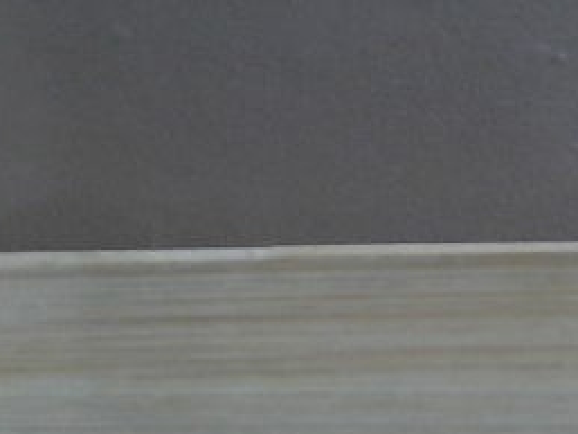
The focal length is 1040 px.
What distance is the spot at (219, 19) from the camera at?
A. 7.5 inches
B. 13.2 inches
A. 7.5 inches
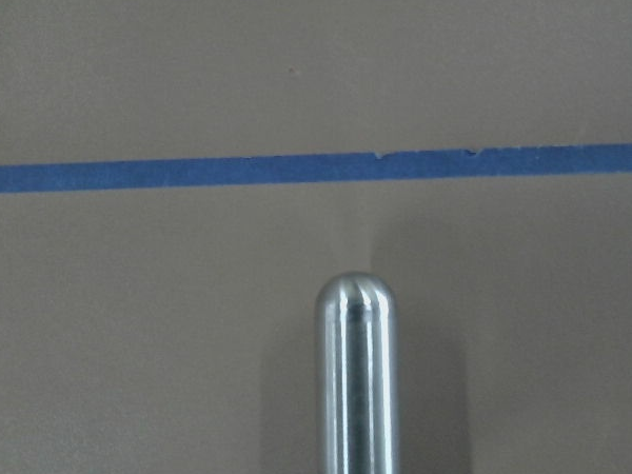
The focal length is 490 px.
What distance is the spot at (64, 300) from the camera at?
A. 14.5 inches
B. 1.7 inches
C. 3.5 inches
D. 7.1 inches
D. 7.1 inches
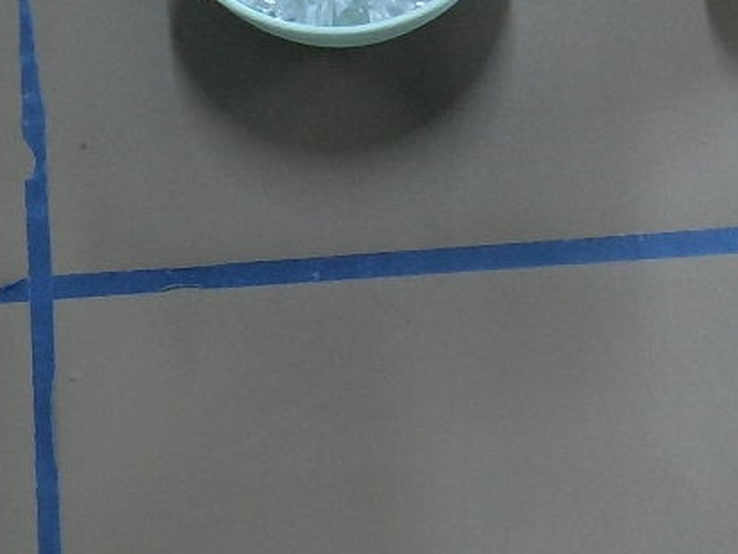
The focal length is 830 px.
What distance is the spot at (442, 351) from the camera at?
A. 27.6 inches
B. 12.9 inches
B. 12.9 inches
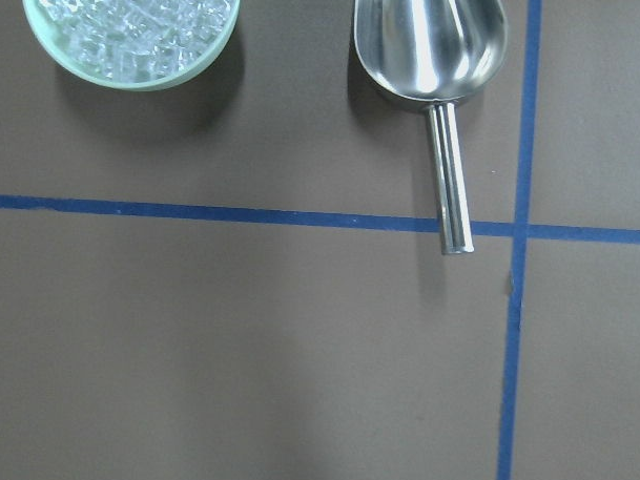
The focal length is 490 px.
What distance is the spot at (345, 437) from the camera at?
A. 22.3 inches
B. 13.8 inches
B. 13.8 inches
